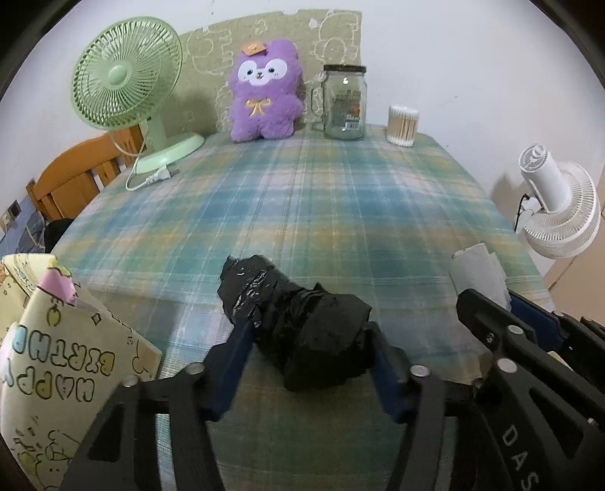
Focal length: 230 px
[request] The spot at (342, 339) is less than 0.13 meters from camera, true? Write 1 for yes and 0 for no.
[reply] 1
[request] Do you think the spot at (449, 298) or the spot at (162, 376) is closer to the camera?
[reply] the spot at (162, 376)
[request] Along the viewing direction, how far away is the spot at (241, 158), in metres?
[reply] 0.326 meters
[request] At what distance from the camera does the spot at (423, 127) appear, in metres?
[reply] 0.414 meters
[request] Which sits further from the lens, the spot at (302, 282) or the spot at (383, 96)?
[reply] the spot at (383, 96)
